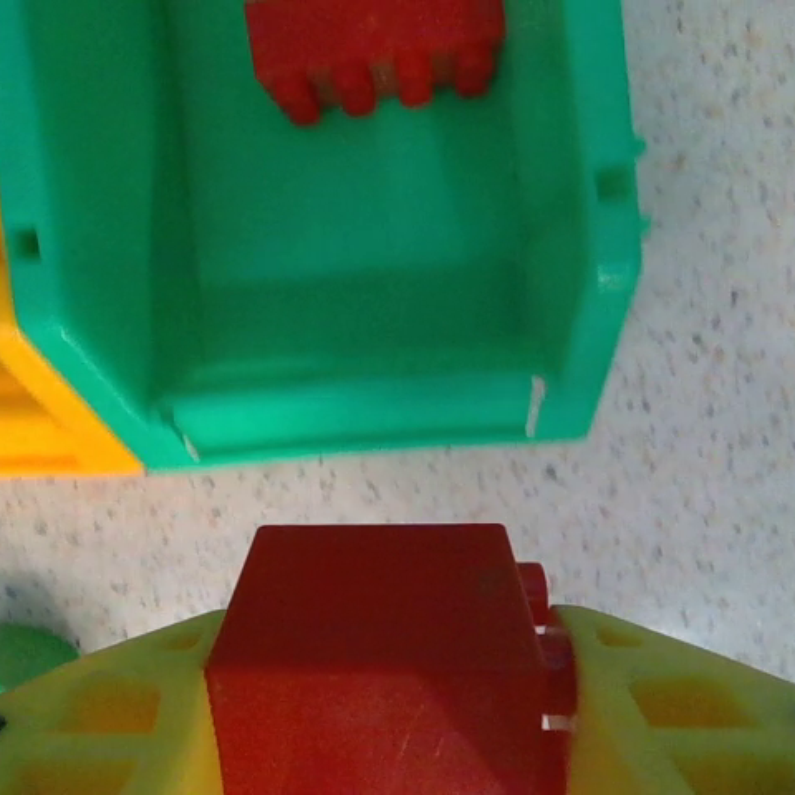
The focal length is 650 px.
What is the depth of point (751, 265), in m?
0.189
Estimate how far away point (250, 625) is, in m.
0.078
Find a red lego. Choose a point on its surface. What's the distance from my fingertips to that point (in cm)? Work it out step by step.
Where the fingertips would meet: at (398, 645), depth ≈ 9.3 cm
Red lego: at (325, 53), depth ≈ 16.0 cm
Ahead = object depth − fingertip depth = 16.0 − 9.3 = 6.7 cm
Right of the fingertips ≈ -1.7 cm
Down from the fingertips ≈ -12.2 cm
Total distance = √(ahead² + right² + down²) = √(6.7² + (-1.7)² + (-12.2)²) = 14.0 cm
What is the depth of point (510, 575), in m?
0.085
